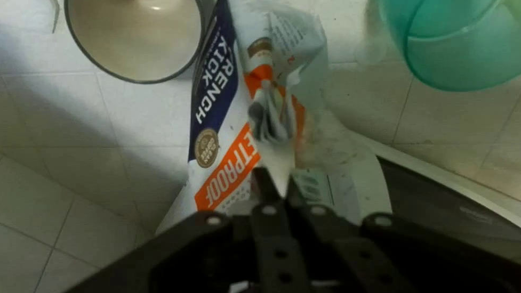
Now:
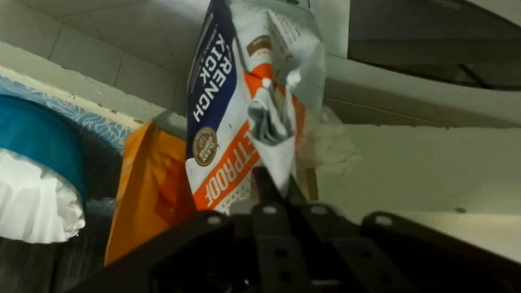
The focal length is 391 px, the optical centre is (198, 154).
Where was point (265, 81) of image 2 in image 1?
moved
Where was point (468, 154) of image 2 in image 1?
out of view
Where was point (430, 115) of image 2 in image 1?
out of view
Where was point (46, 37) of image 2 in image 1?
out of view
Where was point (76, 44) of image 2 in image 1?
[14, 183]
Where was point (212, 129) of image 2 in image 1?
moved
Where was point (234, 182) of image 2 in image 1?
moved
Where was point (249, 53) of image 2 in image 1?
moved
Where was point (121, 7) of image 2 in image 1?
[81, 149]
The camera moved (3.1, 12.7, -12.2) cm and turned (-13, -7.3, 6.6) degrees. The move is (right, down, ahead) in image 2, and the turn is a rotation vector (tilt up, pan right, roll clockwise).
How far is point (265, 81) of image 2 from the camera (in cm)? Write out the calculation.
Match in image 1: it moved, so can't triangulate
Depth by eye ≈ 16.2 cm
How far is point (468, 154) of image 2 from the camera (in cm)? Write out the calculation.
Match in image 1: out of view, so can't triangulate
Depth by eye ≈ 29.3 cm
